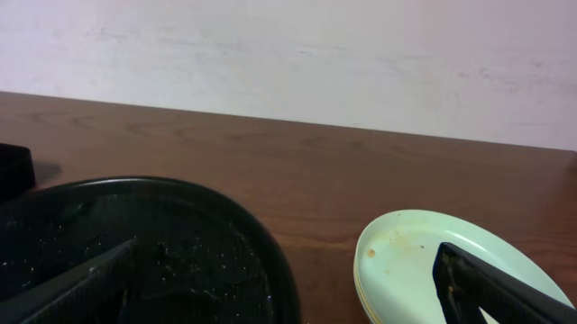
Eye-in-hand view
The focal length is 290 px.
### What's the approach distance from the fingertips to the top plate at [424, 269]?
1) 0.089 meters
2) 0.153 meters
2

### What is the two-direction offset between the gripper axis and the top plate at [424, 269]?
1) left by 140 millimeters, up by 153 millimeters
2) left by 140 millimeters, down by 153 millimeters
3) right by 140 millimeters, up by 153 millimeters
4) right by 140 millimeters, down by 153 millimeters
4

